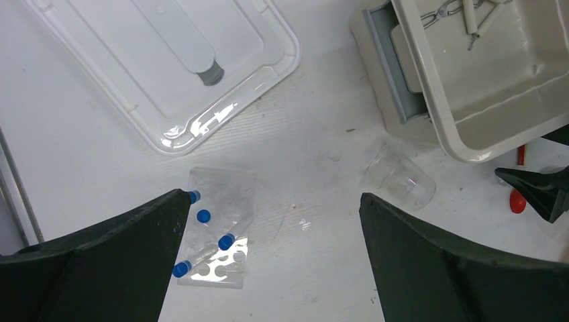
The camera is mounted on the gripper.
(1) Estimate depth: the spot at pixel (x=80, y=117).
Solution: That's 33.2 cm.
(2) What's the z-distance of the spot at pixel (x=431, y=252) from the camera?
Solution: The spot at pixel (x=431, y=252) sits about 7.7 cm away.
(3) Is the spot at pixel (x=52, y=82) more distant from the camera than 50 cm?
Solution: No
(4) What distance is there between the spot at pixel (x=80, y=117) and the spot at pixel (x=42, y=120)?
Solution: ~4.1 cm
